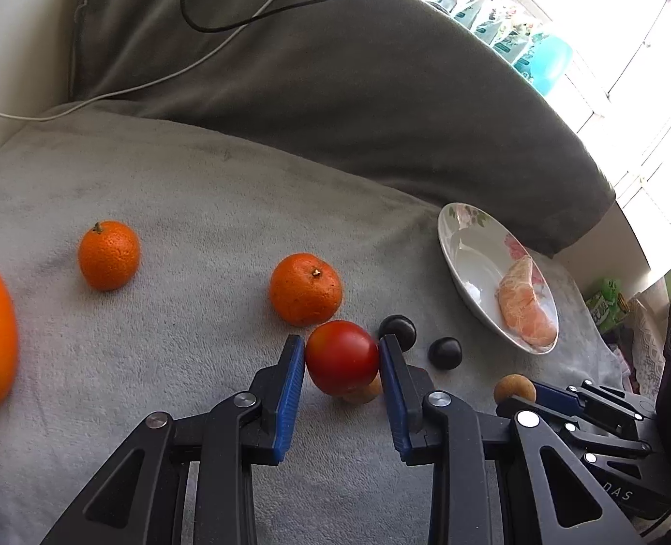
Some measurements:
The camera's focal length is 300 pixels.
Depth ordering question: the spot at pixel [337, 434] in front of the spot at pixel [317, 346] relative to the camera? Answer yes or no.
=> no
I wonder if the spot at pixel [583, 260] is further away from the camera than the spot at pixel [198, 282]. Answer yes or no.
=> yes
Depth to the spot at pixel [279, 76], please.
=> roughly 22.6cm
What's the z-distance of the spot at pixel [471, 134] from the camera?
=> roughly 28.8cm
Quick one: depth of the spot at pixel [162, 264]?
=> roughly 14.8cm
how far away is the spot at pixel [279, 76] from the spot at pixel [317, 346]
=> roughly 24.1cm
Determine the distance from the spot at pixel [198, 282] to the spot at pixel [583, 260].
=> roughly 74.8cm
